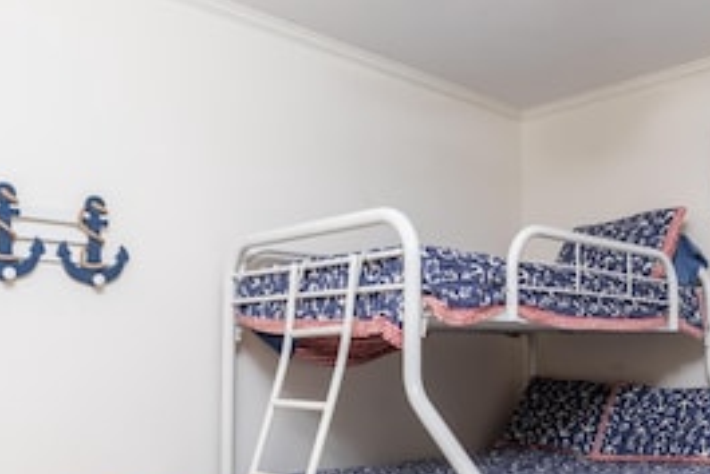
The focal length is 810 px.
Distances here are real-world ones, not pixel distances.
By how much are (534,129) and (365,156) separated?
3.94 feet

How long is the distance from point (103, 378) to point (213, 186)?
32.4 inches

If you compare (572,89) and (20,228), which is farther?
(572,89)

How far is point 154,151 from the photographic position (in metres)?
2.97

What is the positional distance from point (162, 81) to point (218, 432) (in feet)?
4.17

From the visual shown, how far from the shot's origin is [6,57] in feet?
8.78

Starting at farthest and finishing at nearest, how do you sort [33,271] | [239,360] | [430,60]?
[430,60] → [239,360] → [33,271]

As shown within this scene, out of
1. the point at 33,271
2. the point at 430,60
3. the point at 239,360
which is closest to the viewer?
the point at 33,271

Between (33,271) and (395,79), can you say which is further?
(395,79)

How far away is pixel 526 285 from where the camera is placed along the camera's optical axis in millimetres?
2512

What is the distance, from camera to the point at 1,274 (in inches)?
100

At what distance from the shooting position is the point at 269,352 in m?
3.15

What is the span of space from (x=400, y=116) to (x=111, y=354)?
5.83ft

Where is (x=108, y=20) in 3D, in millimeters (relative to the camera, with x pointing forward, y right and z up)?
(2916, -819, 708)

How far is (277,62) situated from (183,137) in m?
0.56

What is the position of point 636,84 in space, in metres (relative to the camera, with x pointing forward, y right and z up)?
(3.95, 1.35, 0.71)

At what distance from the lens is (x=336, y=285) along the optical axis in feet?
8.11

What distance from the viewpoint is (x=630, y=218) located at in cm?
360

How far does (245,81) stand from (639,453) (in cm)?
215

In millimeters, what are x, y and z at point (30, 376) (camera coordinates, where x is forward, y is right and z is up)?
(2562, -1007, -444)

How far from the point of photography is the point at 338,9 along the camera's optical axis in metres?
3.26

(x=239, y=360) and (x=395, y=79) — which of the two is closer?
(x=239, y=360)

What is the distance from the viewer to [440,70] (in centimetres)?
389
